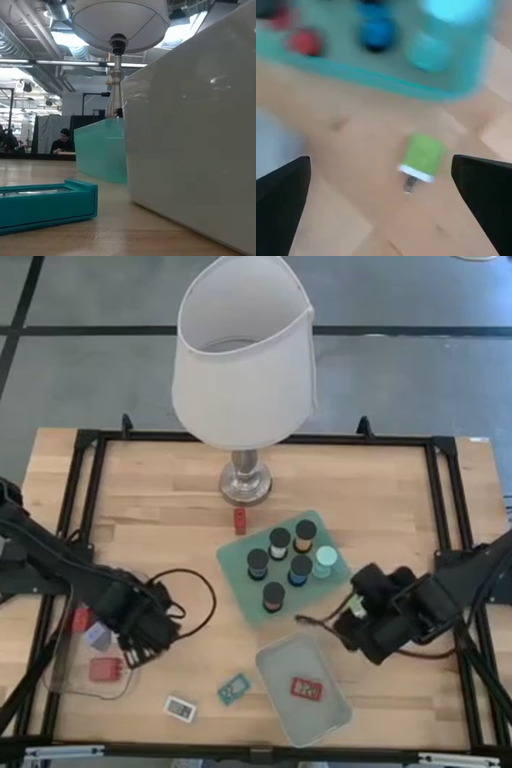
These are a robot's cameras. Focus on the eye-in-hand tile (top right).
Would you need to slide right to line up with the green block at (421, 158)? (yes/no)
Yes.
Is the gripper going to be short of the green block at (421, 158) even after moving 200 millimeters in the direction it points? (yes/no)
No.
